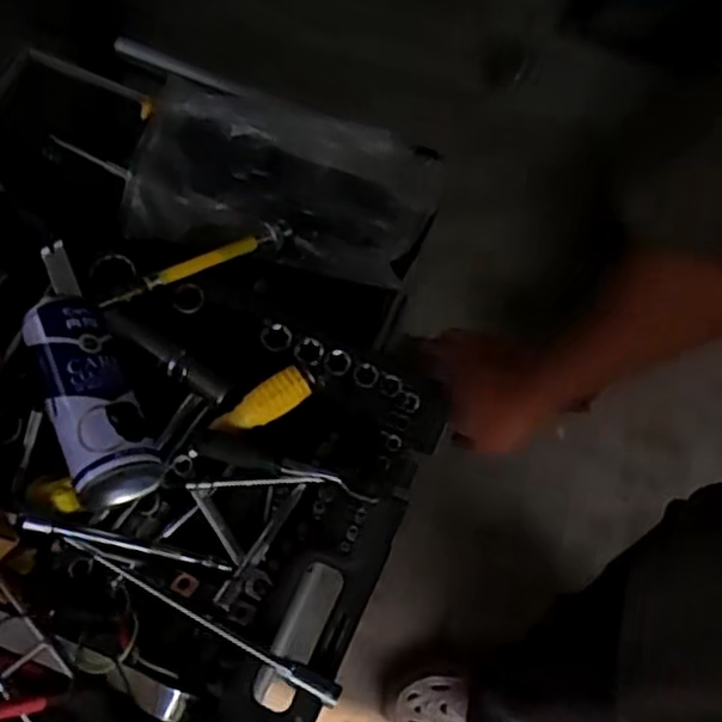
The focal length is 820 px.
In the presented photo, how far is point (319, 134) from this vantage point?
2.500 ft

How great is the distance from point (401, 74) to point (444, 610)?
3.786 ft

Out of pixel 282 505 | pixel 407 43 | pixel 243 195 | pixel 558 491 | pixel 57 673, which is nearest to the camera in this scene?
pixel 57 673

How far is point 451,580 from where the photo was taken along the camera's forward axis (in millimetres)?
1425

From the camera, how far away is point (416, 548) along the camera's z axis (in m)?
1.422

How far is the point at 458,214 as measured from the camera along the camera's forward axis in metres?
1.512

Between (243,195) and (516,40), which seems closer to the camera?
(243,195)

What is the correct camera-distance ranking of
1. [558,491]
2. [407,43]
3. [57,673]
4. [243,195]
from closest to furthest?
[57,673] < [243,195] < [558,491] < [407,43]

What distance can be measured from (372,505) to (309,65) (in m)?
1.371

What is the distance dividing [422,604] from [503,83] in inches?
46.45

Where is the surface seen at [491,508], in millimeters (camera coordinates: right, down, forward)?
(233, 263, 1467)

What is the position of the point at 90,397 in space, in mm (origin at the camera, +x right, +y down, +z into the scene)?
(-192, 26, 572)

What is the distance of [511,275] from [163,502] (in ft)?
3.644

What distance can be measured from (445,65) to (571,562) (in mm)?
1090

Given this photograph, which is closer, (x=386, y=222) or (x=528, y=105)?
(x=386, y=222)

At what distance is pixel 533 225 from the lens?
1.565 m

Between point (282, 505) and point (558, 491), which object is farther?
point (558, 491)

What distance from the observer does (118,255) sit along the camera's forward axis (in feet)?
2.289

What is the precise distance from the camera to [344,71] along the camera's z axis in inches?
71.42

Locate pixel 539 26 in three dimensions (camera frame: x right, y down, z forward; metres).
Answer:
(0.385, -0.722, 1.797)

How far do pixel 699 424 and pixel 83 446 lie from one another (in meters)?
1.212

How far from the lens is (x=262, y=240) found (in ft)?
2.396

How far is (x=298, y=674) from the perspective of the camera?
0.581 metres
